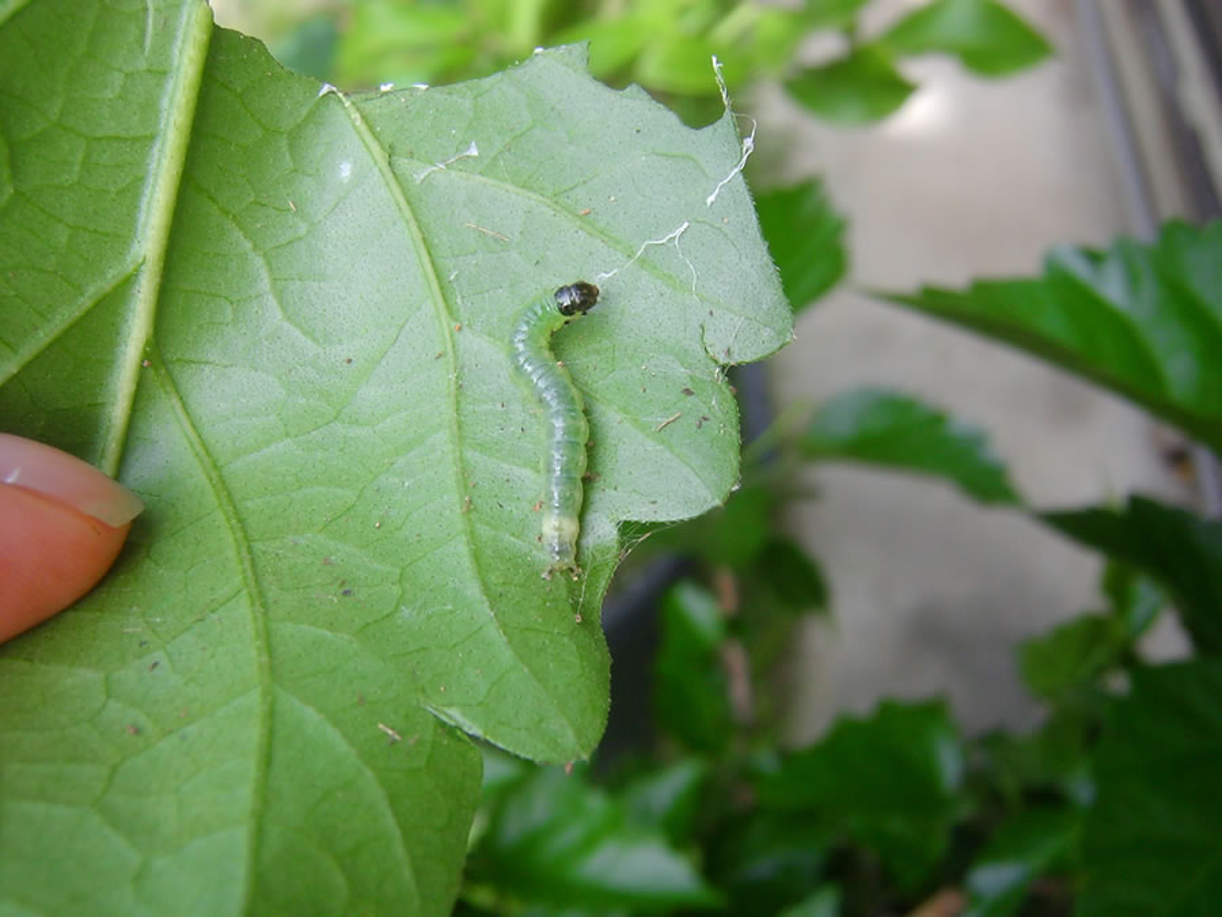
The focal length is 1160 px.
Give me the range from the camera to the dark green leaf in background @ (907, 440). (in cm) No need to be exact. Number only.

28

